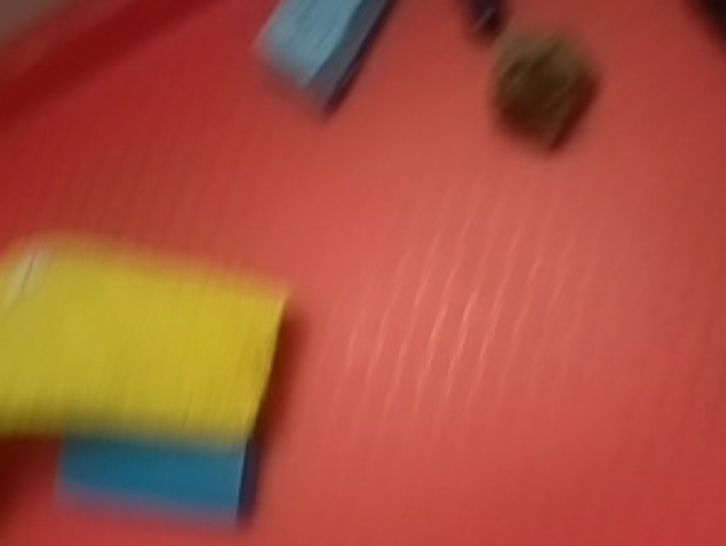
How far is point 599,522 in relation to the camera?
0.792ft

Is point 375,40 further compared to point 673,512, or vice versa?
point 375,40

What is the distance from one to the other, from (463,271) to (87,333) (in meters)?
0.117

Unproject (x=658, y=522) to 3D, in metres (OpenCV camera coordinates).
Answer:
(0.091, 0.076, 0.239)

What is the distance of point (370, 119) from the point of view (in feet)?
0.930

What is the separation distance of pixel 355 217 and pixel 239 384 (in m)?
0.070

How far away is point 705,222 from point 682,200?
1.0 centimetres

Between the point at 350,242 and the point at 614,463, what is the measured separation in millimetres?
112

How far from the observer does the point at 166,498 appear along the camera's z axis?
25.6cm

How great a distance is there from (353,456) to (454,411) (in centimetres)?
3.6

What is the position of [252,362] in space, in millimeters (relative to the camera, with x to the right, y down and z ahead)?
(-34, 27, 248)

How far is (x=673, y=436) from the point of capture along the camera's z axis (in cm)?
24.4

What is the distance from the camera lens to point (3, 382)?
23.1 cm

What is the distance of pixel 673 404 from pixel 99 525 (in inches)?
7.55

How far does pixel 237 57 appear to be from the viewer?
298 millimetres

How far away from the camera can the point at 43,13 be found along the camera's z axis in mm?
310

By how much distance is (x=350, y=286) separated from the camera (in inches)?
10.68

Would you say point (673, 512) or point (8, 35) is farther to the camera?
point (8, 35)

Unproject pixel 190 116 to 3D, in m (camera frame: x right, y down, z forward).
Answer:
(-0.060, -0.055, 0.296)

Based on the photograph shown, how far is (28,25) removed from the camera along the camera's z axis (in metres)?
0.310
